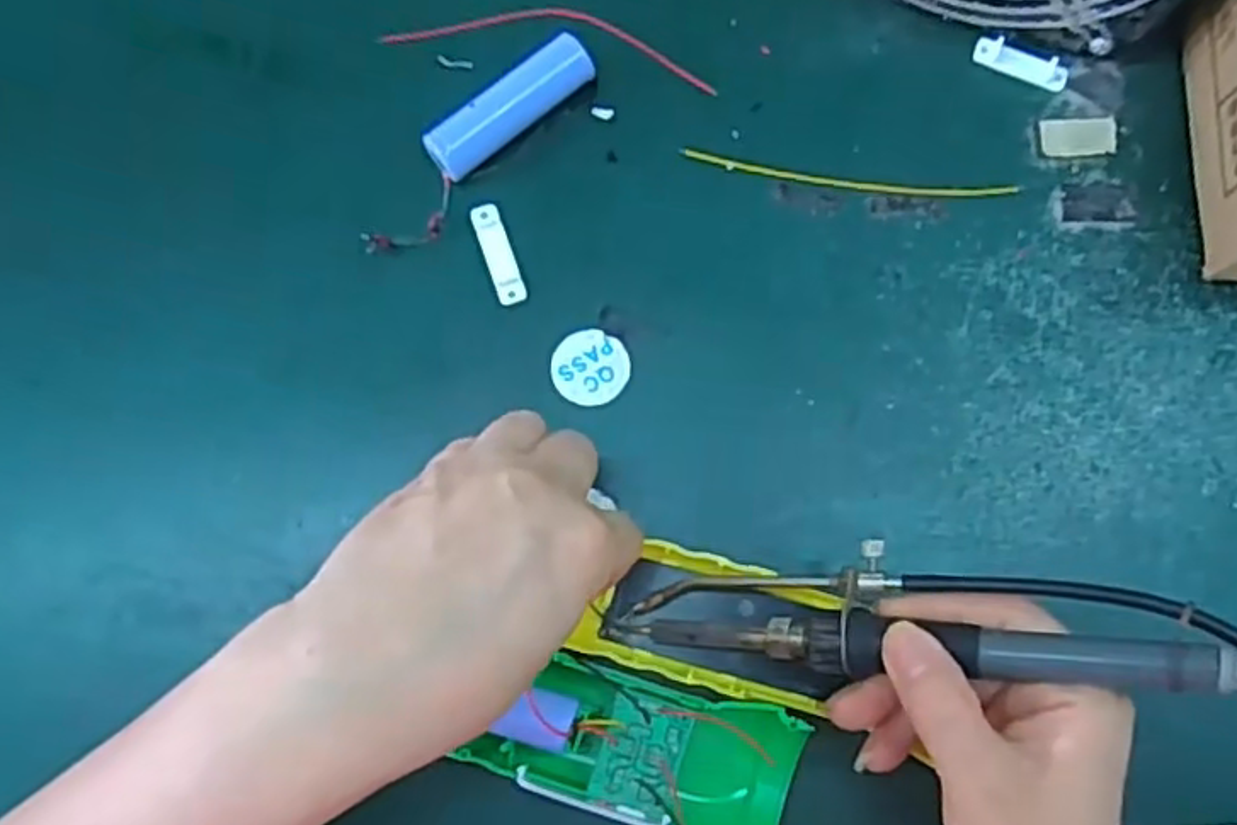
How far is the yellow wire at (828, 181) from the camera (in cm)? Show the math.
Opposite edges: (684, 158), (1015, 196)
Physical size ≈ 12.5 cm
Size in pixels = √((1015 - 684)² + (196 - 158)²) = 333 px
Focal length ≈ 1030 px
Depth = focal length · physical size / size in pixels = 1030 · 12.5 / 333 = 38.7 cm
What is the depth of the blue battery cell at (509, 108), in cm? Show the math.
Opposite edges: (434, 164), (588, 50)
Physical size ≈ 6.9 cm
Size in pixels = √((588 - 434)² + (164 - 50)²) = 192 px
Depth = focal length · physical size / size in pixels = 1030 · 6.9 / 192 = 37.0 cm
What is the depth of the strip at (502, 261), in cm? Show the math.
Opposite edges: (480, 204), (517, 306)
Physical size ≈ 3.9 cm
Size in pixels = √((517 - 480)² + (306 - 204)²) = 109 px
Depth = focal length · physical size / size in pixels = 1030 · 3.9 / 109 = 36.9 cm
